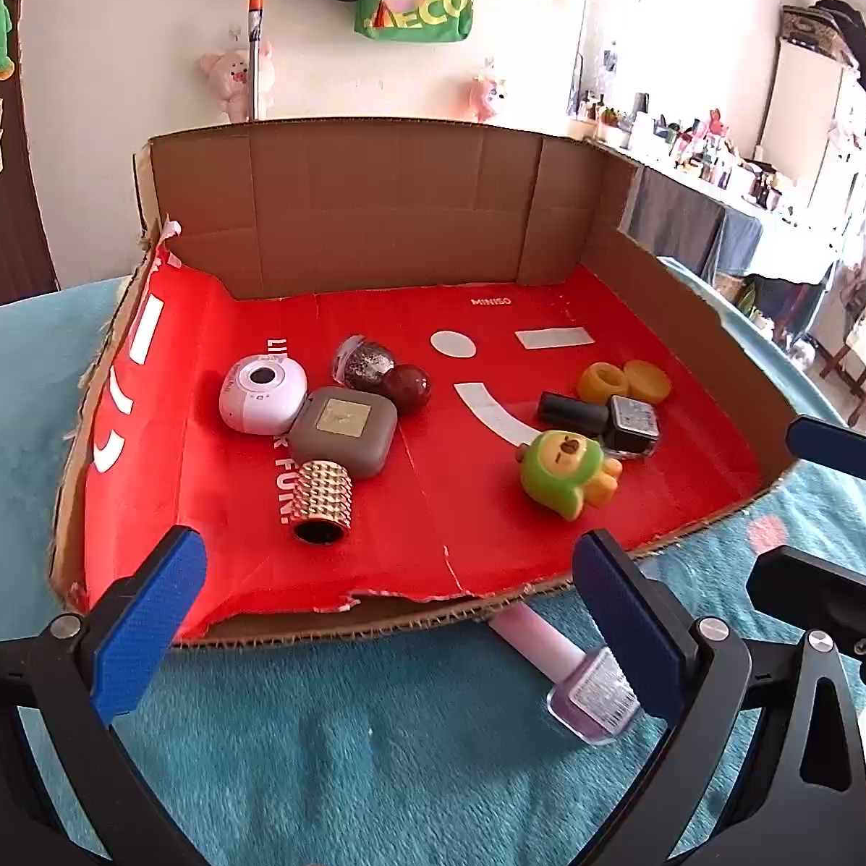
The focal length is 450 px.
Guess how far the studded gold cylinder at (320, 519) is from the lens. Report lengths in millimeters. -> 180 millimeters.
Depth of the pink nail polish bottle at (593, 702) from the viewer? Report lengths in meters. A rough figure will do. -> 0.13 meters.
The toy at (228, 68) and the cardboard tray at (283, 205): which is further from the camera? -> The toy.
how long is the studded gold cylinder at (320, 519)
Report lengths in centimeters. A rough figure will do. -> 4 centimeters.
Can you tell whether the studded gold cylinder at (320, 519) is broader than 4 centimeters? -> No.
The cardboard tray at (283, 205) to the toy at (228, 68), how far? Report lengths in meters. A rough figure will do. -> 0.99 meters.
